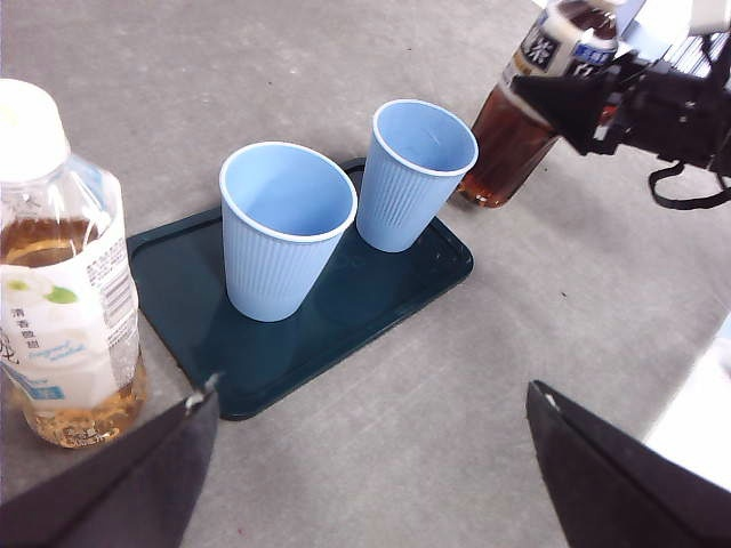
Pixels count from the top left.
**Question:** If the white cap seen at (34, 145) tows the cup behind it, which way is the pair heading in the image, left or right?
**Answer:** Left.

**Question:** If an editor dragged the two together until they overlapped, respecting occlusion by depth, which of the cup or the white cap seen at (34, 145) would get covered?
**Answer:** The cup.

**Question:** Would it be wrong to say the gripper is to the right of the bottle seen at (70, 339) in the wrist camera image?
**Answer:** No.

**Question:** To drag the bottle seen at (70, 339) away from the cup, should I pull it rightward in the picture?
**Answer:** No.

